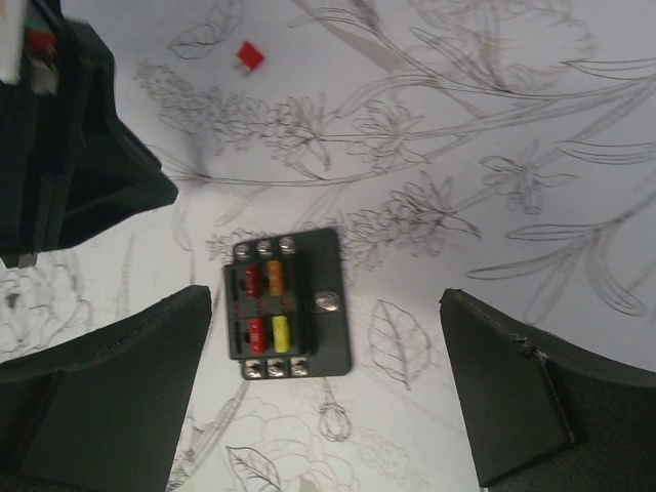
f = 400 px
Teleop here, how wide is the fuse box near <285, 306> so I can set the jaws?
about 2.8 inches

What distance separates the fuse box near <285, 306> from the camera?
about 8.9 inches

